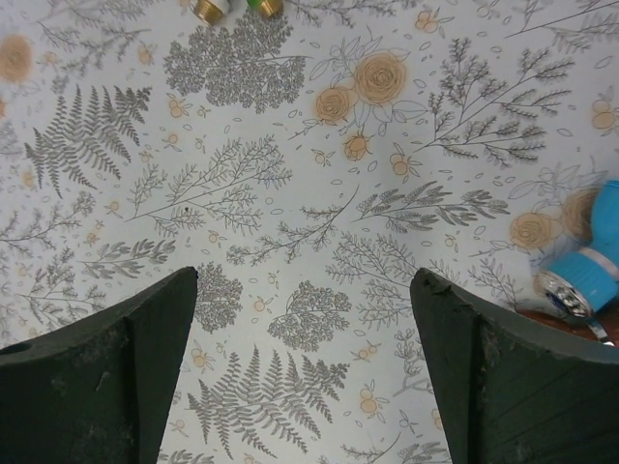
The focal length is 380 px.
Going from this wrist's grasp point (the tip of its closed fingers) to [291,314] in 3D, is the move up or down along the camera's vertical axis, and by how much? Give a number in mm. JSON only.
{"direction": "down", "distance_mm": 51}

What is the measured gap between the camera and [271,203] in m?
0.319

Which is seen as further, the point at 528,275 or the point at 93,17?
the point at 93,17

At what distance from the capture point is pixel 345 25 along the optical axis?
0.296 m

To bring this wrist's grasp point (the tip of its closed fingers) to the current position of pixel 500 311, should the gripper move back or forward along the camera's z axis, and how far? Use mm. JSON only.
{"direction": "back", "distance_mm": 50}

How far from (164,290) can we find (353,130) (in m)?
0.221

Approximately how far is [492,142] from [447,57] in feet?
0.236

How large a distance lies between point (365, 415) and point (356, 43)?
29.8 centimetres

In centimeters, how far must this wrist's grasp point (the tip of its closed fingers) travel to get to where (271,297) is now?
18.1

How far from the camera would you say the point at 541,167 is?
0.882 ft

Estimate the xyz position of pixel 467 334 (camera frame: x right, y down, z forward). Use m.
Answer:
(0.042, 0.027, 0.099)

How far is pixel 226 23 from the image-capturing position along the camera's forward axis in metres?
0.320

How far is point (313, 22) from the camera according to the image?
302 mm

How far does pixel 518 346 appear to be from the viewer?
0.250 feet

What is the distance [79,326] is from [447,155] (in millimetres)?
263

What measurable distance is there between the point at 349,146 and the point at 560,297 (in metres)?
0.180

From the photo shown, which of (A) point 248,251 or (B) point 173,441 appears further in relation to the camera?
(B) point 173,441

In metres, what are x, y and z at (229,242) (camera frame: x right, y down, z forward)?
(-0.068, 0.008, 0.331)

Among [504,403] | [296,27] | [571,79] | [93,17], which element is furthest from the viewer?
[93,17]

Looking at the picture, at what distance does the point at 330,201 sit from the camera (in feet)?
1.008

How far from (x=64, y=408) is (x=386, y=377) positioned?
0.891 ft

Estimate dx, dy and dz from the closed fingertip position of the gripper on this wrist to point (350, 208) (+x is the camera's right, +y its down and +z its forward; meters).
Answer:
(0.036, -0.038, 0.154)

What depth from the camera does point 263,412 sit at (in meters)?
0.332

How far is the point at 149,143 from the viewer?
0.345 metres

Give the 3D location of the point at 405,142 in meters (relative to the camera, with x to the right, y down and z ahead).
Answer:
(0.075, -0.070, 0.290)

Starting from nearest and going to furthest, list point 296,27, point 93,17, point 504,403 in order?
1. point 504,403
2. point 296,27
3. point 93,17

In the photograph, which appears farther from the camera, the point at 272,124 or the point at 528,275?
the point at 272,124
